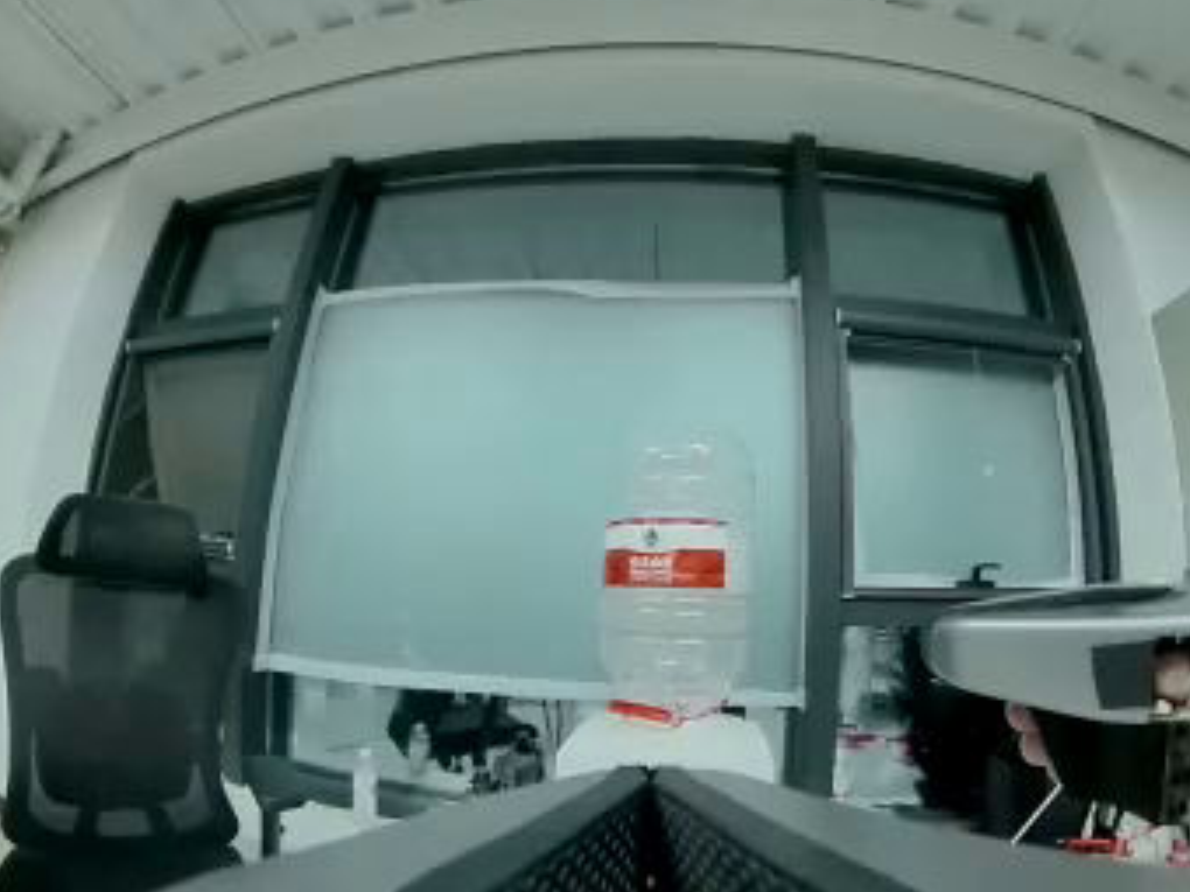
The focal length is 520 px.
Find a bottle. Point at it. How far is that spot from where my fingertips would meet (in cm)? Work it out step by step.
Where the fingertips would meet: pixel (673, 761), depth ~ 11.0 cm
Bottle: pixel (677, 547), depth ~ 71.8 cm
Ahead = object depth - fingertip depth = 71.8 - 11.0 = 60.8 cm
Right of the fingertips ~ 4.7 cm
Down from the fingertips ~ -1.5 cm
Distance = sqrt(ahead**2 + right**2 + down**2) = sqrt(60.8**2 + 4.7**2 + (-1.5)**2) = 61.0 cm
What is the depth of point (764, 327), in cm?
146.1
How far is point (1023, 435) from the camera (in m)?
1.375
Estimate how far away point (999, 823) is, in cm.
103.9
